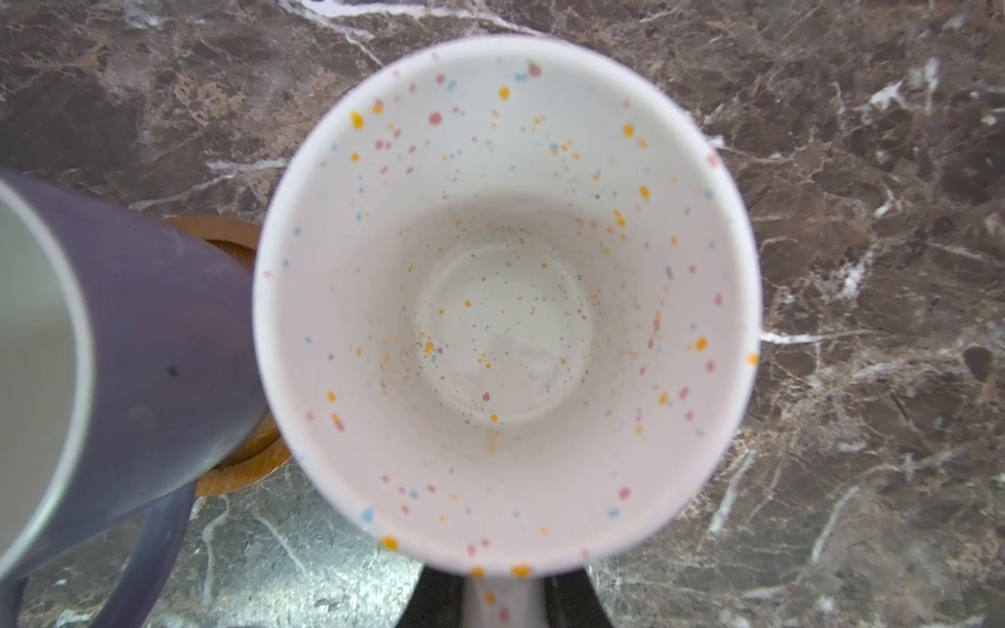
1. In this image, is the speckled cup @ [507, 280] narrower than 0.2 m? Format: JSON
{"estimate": true}
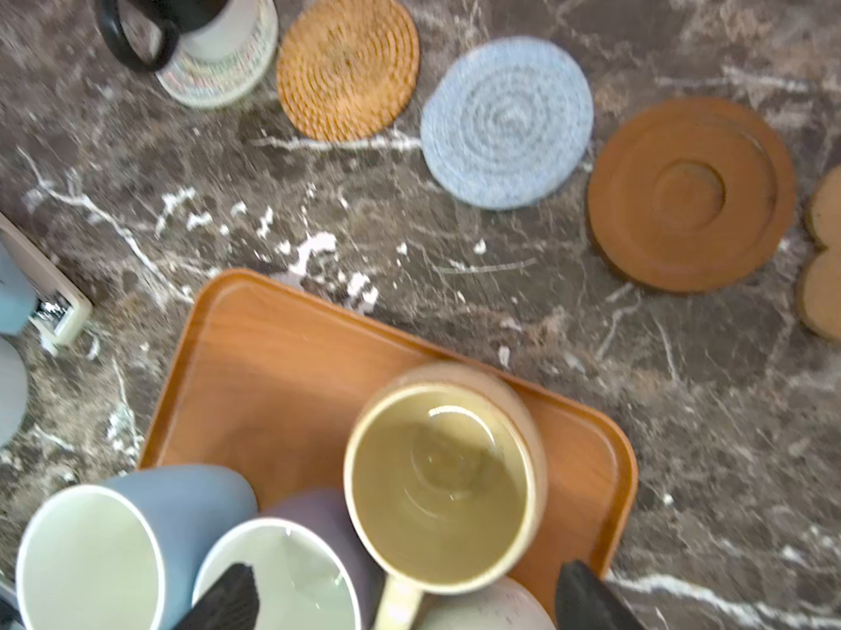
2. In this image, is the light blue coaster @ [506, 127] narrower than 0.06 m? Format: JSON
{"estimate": false}
